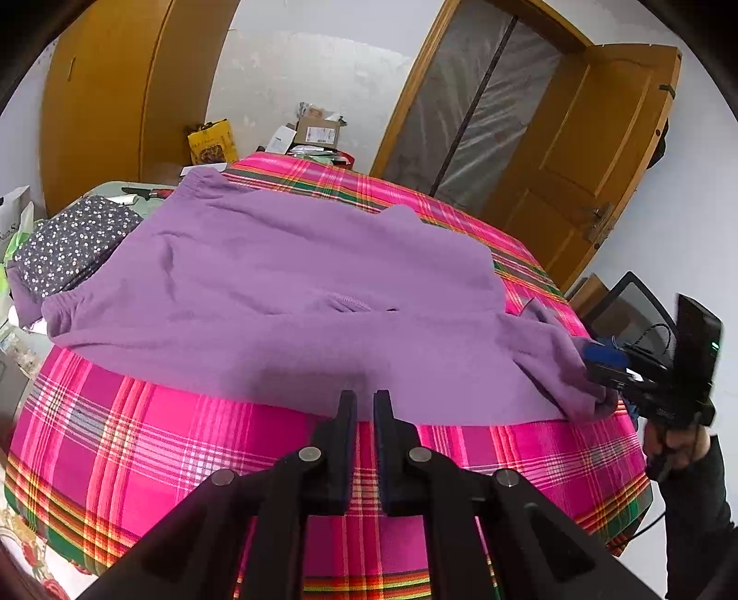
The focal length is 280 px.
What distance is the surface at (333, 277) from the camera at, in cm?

Somewhere near 27.3 cm.

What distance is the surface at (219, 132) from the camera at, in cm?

Somewhere near 98.6 cm.

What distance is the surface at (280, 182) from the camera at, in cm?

Somewhere near 43.2 cm.

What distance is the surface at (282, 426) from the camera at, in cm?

Somewhere near 16.9 cm.

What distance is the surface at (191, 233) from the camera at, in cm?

Somewhere near 24.9 cm.

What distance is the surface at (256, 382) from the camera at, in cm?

Somewhere near 17.8 cm.

